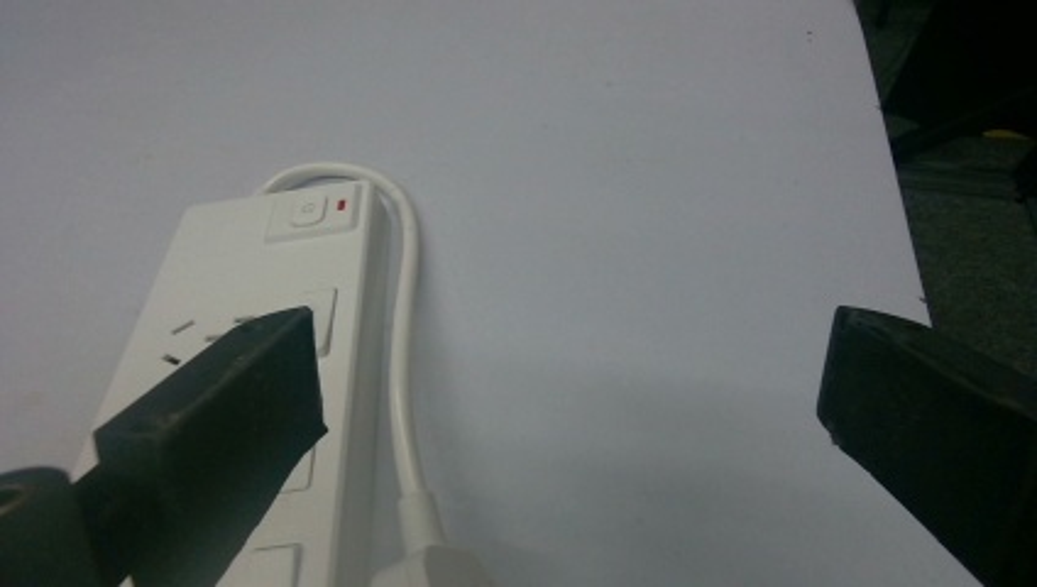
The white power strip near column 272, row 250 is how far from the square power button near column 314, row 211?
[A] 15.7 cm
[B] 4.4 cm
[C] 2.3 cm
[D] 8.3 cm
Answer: [C] 2.3 cm
